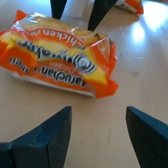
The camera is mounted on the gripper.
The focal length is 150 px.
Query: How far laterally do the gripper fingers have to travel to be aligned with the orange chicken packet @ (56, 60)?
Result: Left by 3.7 cm
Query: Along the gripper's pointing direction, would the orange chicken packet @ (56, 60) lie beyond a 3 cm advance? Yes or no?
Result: Yes
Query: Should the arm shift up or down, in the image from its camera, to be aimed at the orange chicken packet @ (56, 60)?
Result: Up
